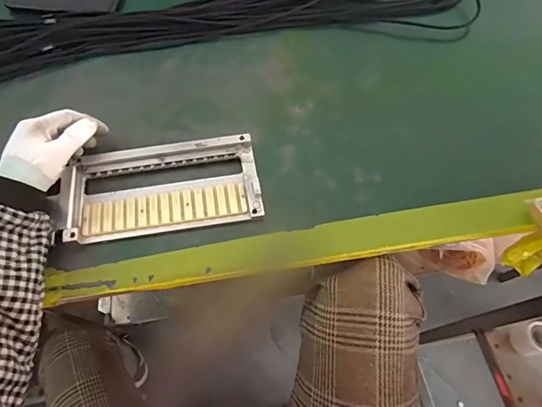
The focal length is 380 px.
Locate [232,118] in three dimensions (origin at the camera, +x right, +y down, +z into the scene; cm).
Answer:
(-4.6, -10.2, 43.8)

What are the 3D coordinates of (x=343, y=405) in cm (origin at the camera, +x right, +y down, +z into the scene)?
(6.6, 18.8, 38.1)

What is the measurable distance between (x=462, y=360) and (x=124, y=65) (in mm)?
1000

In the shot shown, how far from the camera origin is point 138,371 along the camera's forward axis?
0.853 metres

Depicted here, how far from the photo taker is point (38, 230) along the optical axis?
342mm

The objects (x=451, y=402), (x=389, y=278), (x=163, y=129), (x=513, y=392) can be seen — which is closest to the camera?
(x=389, y=278)

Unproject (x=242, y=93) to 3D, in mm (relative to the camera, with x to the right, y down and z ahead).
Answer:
(-36, -137, 452)

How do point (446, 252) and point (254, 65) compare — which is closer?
point (254, 65)

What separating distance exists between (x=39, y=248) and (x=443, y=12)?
57.9 centimetres

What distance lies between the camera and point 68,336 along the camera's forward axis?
56.7cm

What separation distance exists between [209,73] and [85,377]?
17.72 inches

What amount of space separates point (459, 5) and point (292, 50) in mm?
260

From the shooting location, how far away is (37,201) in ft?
1.158

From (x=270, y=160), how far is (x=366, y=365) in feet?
0.726

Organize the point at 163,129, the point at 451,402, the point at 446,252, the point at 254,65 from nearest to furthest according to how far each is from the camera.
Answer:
the point at 163,129 < the point at 254,65 < the point at 446,252 < the point at 451,402

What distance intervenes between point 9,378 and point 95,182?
18.9cm

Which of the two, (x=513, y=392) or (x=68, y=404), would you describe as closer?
(x=68, y=404)

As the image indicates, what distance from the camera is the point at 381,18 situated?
510 mm

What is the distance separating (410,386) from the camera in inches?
15.36

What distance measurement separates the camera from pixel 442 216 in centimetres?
39.7

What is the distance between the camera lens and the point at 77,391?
0.510 m

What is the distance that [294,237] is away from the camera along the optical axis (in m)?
0.384
